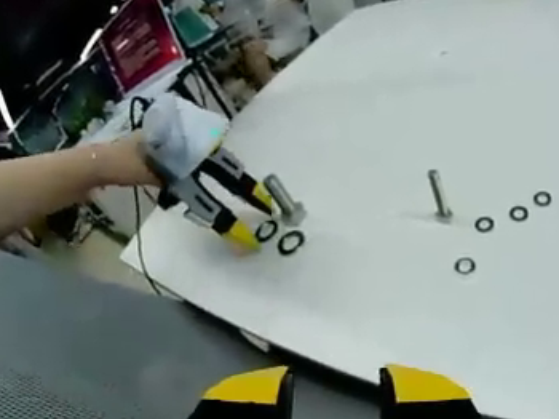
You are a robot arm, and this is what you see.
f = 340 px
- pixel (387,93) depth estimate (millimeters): 547
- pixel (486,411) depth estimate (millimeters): 173
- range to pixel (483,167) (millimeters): 329
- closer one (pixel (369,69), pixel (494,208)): pixel (494,208)
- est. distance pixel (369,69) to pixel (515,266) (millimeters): 549
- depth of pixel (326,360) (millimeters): 273
